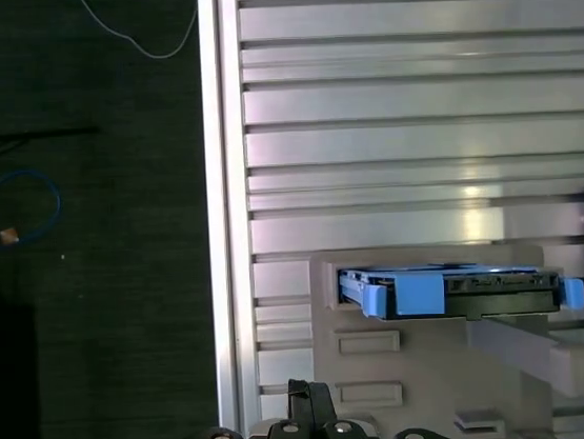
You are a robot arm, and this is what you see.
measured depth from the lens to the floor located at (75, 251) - 46.6 inches
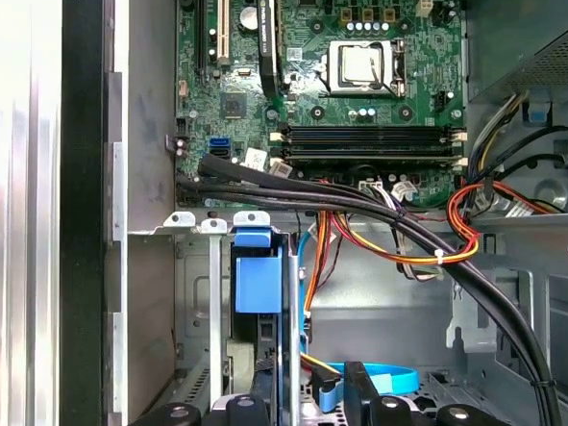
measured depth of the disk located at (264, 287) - 7.0 inches
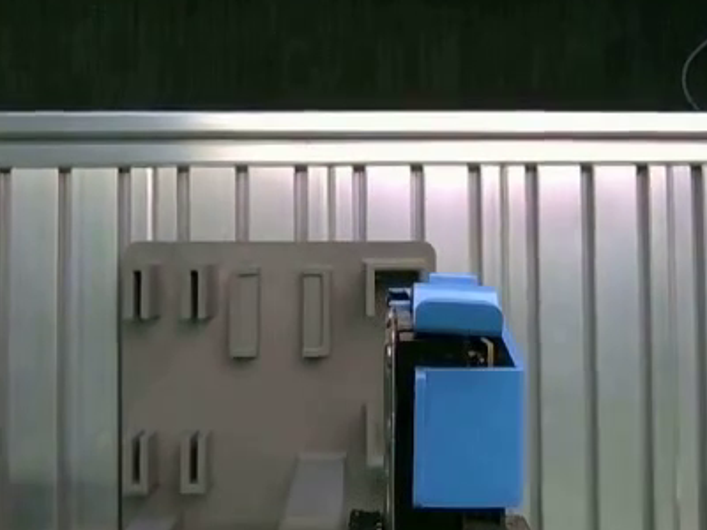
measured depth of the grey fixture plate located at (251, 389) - 18.5 inches
